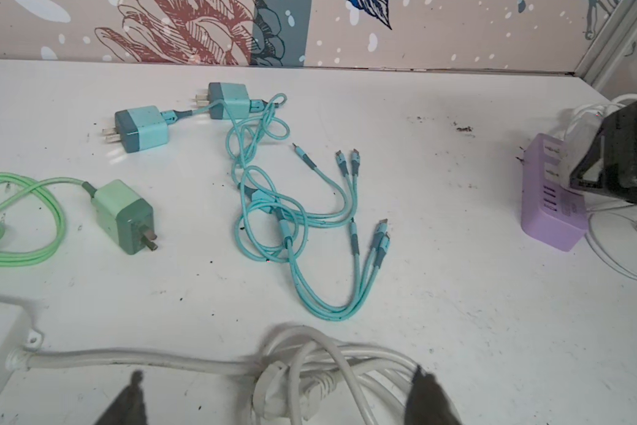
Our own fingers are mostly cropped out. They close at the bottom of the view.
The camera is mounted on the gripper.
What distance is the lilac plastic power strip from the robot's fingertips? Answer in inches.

17

